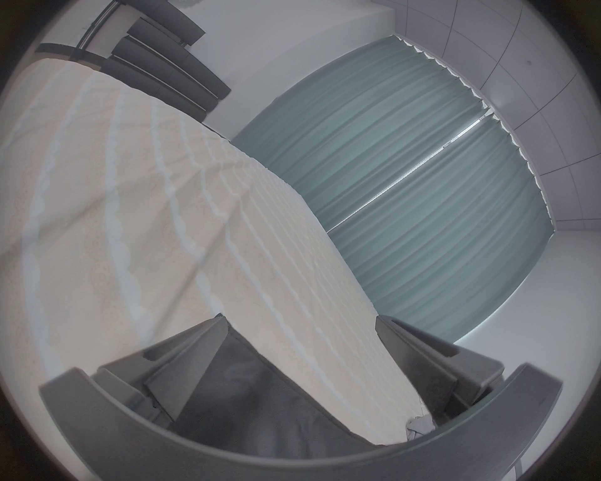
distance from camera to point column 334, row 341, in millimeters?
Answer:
288mm
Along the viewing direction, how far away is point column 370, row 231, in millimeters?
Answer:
1332mm
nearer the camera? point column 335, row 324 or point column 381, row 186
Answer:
Point column 335, row 324
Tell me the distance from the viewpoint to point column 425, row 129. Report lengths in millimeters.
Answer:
1103mm
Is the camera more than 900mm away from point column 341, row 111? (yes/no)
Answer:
Yes
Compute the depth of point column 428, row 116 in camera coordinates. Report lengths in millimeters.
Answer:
1073mm
